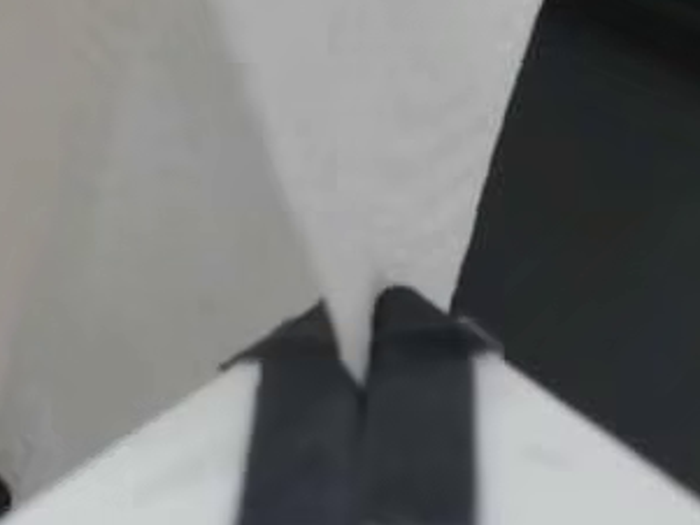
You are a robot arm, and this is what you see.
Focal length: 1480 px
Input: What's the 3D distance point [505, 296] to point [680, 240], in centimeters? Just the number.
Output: 8.3
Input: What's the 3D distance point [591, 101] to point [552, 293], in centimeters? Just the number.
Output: 11.0
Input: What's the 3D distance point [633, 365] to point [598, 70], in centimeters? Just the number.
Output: 15.2
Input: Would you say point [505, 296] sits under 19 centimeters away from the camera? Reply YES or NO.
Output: NO
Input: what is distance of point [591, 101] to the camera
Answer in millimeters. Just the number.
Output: 559
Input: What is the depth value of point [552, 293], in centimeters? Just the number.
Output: 47.8
